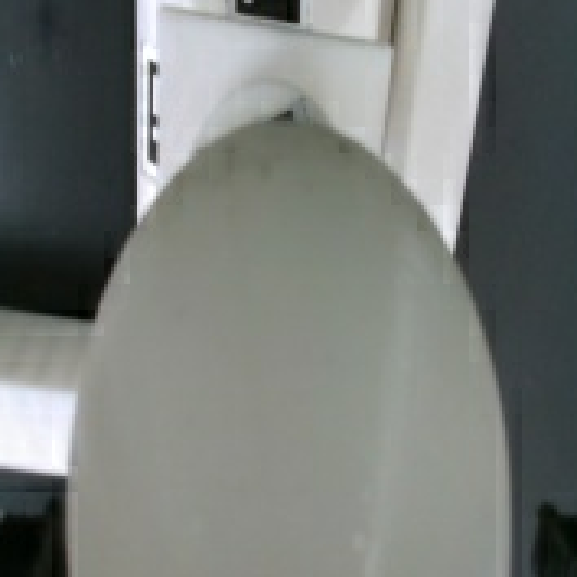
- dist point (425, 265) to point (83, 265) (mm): 159
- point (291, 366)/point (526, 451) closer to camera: point (291, 366)
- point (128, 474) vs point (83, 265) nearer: point (128, 474)
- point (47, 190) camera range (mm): 185
